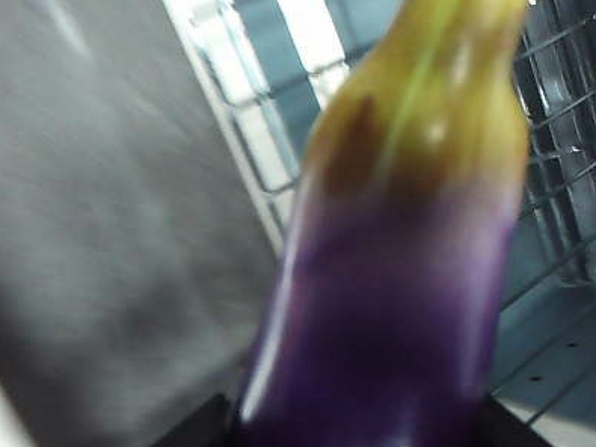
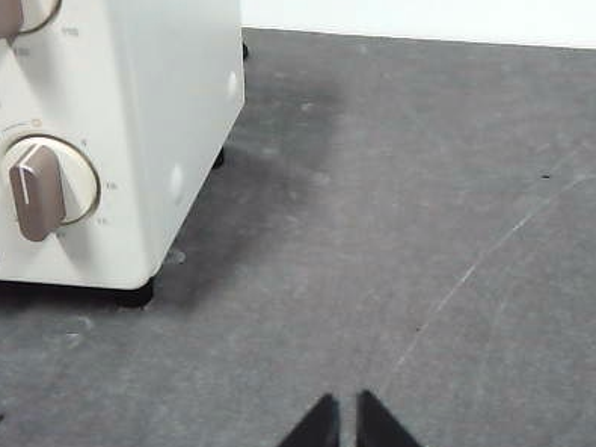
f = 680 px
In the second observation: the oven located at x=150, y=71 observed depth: 11 inches
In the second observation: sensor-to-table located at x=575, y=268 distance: 14 inches
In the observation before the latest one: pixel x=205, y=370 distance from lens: 10 inches
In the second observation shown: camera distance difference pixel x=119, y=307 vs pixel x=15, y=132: 3 inches
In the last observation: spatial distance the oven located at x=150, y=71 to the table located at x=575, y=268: 9 inches
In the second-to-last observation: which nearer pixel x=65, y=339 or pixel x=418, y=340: pixel x=418, y=340
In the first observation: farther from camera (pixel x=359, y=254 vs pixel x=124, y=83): pixel x=124, y=83
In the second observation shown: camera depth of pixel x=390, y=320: 12 inches
